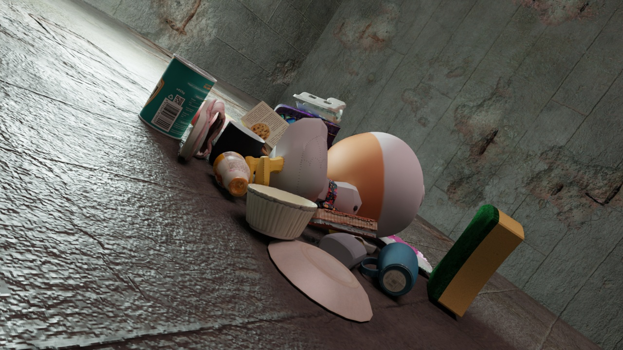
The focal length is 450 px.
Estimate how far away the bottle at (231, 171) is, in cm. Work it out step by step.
Opposite edges: (232, 151), (232, 195)
Actual size across the view ≈ 8.0 cm
Size in the image = 195 - 151 = 44 px
Distance = focal length · actual size / size in the image = 450 · 8.0 / 44 = 81.8 cm
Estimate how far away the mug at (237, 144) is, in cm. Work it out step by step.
Opposite edges: (214, 144), (264, 143)
Actual size across the view ≈ 10.5 cm
Size in the image = √((264 - 214)² + (144 - 143)²) = 50 px
Distance = focal length · actual size / size in the image = 450 · 10.5 / 50 = 94.5 cm
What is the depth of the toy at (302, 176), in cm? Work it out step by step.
Opposite edges: (302, 118), (364, 235)
Actual size across the view ≈ 27.1 cm
Size in the image = √((364 - 302)² + (235 - 118)²) = 132 px
Distance = focal length · actual size / size in the image = 450 · 27.1 / 132 = 92.4 cm
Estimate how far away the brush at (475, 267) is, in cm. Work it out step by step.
Opposite edges: (507, 215), (440, 304)
Actual size across the view ≈ 26.0 cm
Size in the image = √((507 - 440)² + (304 - 215)²) = 111 px
Distance = focal length · actual size / size in the image = 450 · 26.0 / 111 = 105.4 cm
